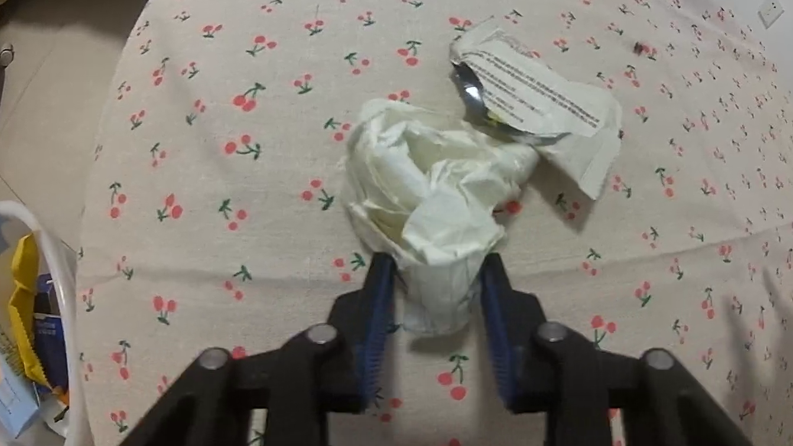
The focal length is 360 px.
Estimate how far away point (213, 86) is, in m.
0.16
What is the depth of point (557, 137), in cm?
14.6
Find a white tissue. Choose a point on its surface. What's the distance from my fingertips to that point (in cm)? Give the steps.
Where the fingertips would meet: pixel (435, 269), depth ≈ 13.1 cm
White tissue: pixel (428, 179), depth ≈ 12.3 cm
Ahead = object depth − fingertip depth = 12.3 − 13.1 = -0.8 cm
Right of the fingertips ≈ -0.2 cm
Down from the fingertips ≈ -3.3 cm
Straight-line distance = √(ahead² + right² + down²) = √((-0.8)² + (-0.2)² + (-3.3)²) = 3.4 cm
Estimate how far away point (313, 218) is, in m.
0.14
